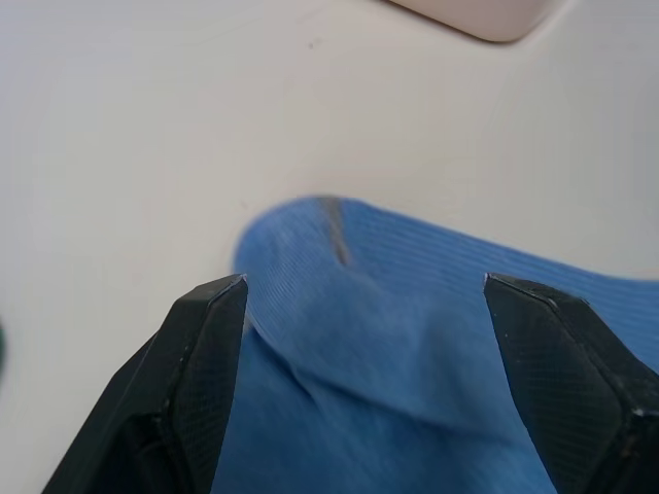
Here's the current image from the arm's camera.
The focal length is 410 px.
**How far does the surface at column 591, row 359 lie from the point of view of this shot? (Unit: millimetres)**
63 millimetres, roughly.

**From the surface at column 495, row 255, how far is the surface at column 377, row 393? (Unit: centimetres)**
About 7.6 centimetres apart.

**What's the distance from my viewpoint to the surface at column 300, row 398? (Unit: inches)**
4.6 inches or so.

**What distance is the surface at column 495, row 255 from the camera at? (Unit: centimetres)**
The depth is 15.8 centimetres.

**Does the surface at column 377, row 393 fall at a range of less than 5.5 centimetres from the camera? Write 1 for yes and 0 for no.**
0

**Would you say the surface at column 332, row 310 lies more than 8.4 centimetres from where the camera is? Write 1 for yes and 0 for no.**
1

